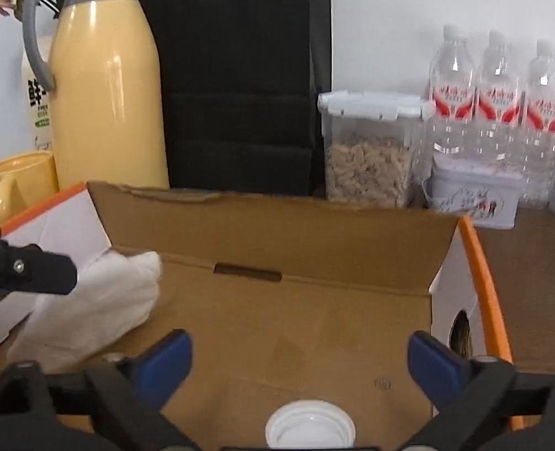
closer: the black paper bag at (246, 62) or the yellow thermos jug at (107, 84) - The yellow thermos jug
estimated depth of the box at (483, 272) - 20 cm
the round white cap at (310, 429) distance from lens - 18 cm
